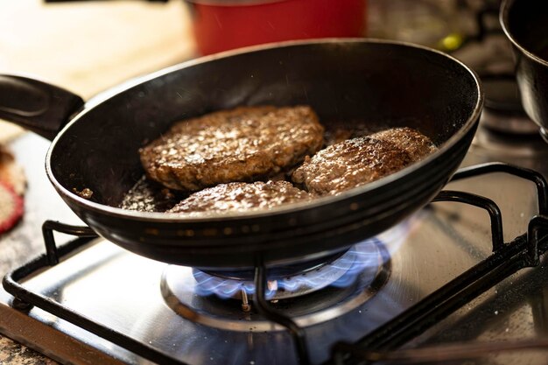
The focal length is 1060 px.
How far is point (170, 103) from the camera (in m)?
0.713
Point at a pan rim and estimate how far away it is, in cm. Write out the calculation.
Pixel: (277, 209)
Edge pixels: (49, 174), (480, 111)
Size in the image = √((480 - 49)² + (174 - 111)²) = 436 px
Actual size ≈ 21.2 cm
Distance from the camera = focal length · actual size / size in the image = 1060 · 21.2 / 436 = 51.5 cm
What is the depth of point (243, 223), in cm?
50.2
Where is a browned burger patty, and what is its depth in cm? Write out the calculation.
Pixel: (232, 146)
Edge pixels: (143, 165), (323, 129)
Size in the image = √((323 - 143)² + (165 - 129)²) = 184 px
Actual size ≈ 11.5 cm
Distance from the camera = focal length · actual size / size in the image = 1060 · 11.5 / 184 = 66.2 cm
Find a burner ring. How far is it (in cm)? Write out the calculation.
Pixel: (291, 307)
Edge pixels: (171, 307), (386, 281)
Size in the image = √((386 - 171)² + (307 - 281)²) = 217 px
Actual size ≈ 12.3 cm
Distance from the camera = focal length · actual size / size in the image = 1060 · 12.3 / 217 = 60.1 cm
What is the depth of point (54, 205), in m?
0.742
